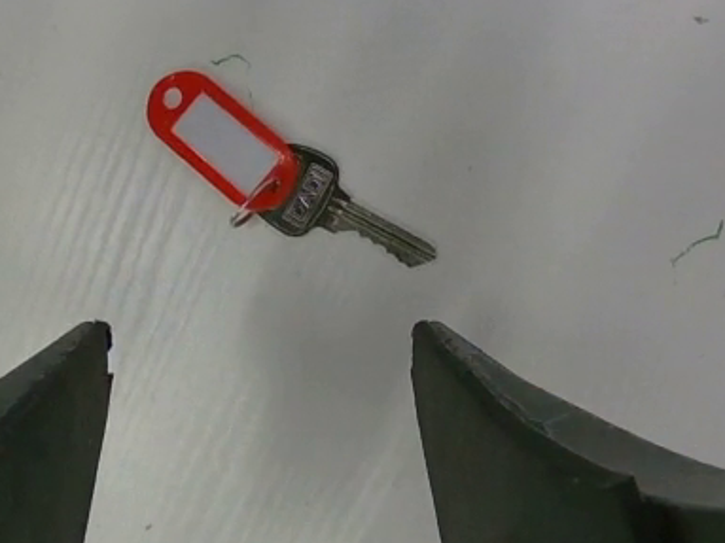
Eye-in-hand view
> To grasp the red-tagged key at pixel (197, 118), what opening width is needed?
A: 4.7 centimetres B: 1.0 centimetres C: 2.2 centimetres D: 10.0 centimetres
C: 2.2 centimetres
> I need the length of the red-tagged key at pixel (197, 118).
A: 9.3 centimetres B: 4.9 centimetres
B: 4.9 centimetres
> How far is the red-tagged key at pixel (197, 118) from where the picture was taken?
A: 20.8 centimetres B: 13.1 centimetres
A: 20.8 centimetres
